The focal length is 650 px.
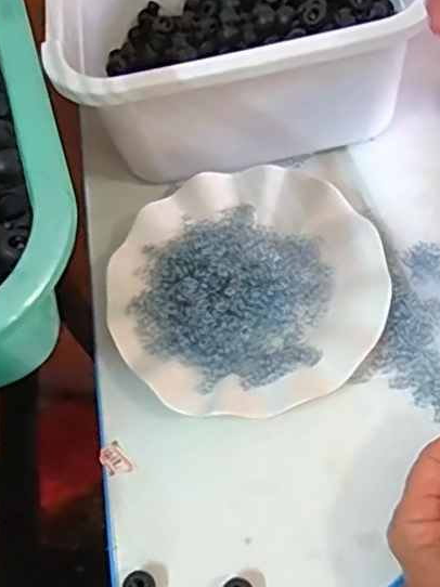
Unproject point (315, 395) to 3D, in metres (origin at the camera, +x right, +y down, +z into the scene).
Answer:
(0.059, 0.063, 0.398)

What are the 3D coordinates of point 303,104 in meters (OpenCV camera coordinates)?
(0.059, -0.132, 0.453)

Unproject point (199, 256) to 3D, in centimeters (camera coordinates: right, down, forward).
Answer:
(-1.3, -2.5, 44.4)

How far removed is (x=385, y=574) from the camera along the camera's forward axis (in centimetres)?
35.5

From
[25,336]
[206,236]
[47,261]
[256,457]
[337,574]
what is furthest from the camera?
[206,236]

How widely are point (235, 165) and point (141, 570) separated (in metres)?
0.28

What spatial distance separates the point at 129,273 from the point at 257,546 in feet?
0.65

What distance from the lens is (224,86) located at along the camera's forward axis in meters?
0.41

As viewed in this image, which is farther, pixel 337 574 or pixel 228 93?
pixel 228 93

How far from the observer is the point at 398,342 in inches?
16.49

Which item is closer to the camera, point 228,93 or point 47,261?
point 47,261

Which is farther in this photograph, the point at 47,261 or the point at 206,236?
the point at 206,236

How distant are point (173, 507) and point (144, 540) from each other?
0.081 feet

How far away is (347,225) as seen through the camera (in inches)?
17.77

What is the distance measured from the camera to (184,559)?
14.82 inches

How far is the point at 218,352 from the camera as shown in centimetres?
41.9

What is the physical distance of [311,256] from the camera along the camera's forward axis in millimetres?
455

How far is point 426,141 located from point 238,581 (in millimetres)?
344

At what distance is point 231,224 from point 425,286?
143mm

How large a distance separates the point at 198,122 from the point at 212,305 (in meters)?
0.12

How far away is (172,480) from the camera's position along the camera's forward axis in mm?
400

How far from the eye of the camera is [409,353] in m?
0.42

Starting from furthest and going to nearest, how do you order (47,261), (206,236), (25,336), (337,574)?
(206,236) > (337,574) > (25,336) > (47,261)
